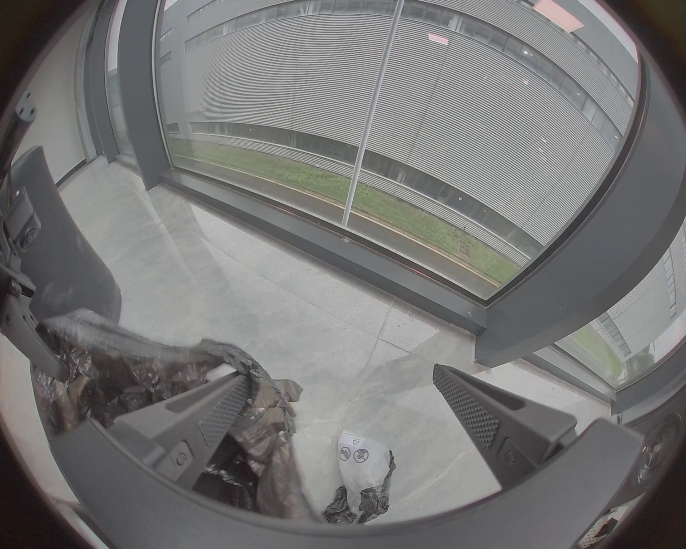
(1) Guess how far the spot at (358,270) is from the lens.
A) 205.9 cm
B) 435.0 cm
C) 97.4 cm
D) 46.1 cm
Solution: D) 46.1 cm
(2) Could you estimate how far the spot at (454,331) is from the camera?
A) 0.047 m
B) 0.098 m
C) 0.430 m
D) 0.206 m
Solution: C) 0.430 m
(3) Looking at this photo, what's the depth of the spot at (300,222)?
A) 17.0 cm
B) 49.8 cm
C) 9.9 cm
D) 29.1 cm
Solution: B) 49.8 cm
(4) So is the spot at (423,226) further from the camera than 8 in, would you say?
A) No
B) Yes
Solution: B) Yes
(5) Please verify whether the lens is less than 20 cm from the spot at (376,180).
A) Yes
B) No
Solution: B) No
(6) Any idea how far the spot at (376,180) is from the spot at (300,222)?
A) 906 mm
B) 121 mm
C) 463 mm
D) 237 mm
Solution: D) 237 mm
